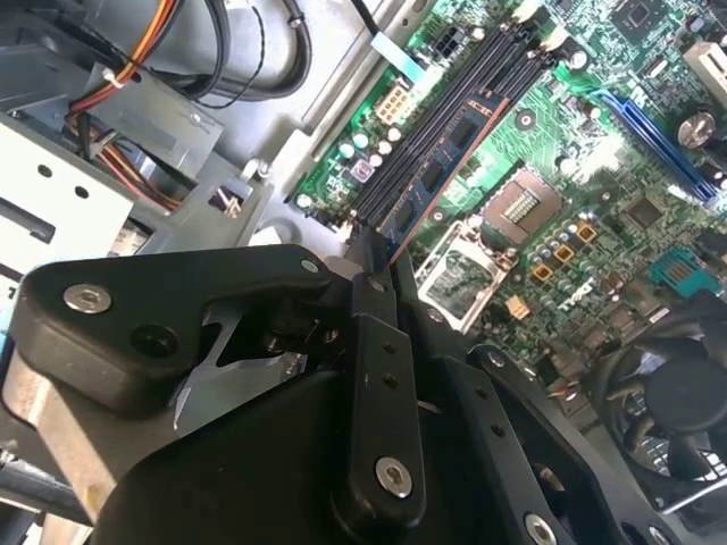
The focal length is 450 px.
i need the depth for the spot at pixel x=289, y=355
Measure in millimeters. It's about 111 mm away.
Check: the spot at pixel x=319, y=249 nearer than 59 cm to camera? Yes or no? yes
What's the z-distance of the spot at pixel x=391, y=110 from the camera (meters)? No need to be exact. Depth: 0.25 m.
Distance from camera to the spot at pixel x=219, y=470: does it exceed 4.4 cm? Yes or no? yes
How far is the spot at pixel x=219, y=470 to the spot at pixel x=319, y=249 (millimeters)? Best guess: 251 mm.
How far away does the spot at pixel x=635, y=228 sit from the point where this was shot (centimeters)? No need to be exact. Estimated at 29 cm.
